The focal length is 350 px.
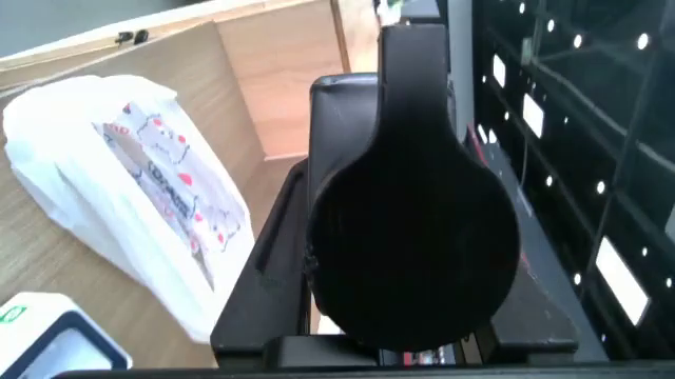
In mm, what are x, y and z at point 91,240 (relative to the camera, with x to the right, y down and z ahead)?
(-262, 56, 364)

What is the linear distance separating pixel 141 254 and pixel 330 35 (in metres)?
0.544

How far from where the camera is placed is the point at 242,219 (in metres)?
0.519

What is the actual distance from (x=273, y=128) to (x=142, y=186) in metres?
0.424

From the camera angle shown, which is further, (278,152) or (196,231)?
(278,152)

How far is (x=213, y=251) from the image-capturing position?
1.709 ft

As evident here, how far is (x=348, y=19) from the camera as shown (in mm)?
745

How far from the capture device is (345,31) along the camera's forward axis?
2.321ft

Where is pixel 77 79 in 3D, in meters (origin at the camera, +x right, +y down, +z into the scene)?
(-0.251, -0.105, 0.330)

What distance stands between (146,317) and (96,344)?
5.63 inches

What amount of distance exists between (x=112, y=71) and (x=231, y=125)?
0.298 m

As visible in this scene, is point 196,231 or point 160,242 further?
point 196,231

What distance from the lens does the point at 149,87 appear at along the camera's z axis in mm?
369

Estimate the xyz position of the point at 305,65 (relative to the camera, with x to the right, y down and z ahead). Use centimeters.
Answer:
(-6.7, -26.2, 73.6)

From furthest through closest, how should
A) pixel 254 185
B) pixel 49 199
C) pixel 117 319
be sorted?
1. pixel 254 185
2. pixel 117 319
3. pixel 49 199

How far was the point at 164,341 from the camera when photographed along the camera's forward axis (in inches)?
18.99

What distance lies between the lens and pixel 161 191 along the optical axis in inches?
18.44

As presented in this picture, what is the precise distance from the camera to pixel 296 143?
2.752ft

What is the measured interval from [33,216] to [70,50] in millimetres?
654

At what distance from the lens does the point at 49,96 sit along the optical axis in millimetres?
315

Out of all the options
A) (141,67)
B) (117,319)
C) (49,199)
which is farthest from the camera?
(141,67)

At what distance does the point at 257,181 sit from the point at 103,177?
508 millimetres

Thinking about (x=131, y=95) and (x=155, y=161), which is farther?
(x=155, y=161)
